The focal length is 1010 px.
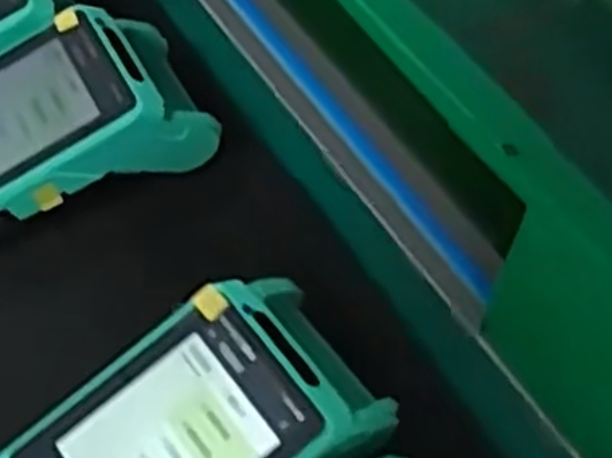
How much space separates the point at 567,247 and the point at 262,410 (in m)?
0.127

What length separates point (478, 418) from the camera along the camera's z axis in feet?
1.492

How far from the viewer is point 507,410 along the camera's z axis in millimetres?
450

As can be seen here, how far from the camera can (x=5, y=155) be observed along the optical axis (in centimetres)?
43.7

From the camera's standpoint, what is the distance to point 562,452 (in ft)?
1.449

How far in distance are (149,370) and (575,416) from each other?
178 mm

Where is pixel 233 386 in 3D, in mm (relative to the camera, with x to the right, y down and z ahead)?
(-27, 57, 373)

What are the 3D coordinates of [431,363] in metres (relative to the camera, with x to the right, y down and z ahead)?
(0.055, 0.060, 0.462)

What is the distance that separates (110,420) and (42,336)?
73 millimetres

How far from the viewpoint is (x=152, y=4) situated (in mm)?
581

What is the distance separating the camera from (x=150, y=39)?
498 mm

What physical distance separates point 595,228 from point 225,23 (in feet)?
0.907

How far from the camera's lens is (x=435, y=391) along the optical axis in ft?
1.519

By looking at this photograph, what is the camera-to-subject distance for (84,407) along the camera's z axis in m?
0.381

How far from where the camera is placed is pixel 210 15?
22.63 inches

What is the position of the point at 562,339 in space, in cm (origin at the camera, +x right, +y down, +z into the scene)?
(10.0, 4.3, 40.7)
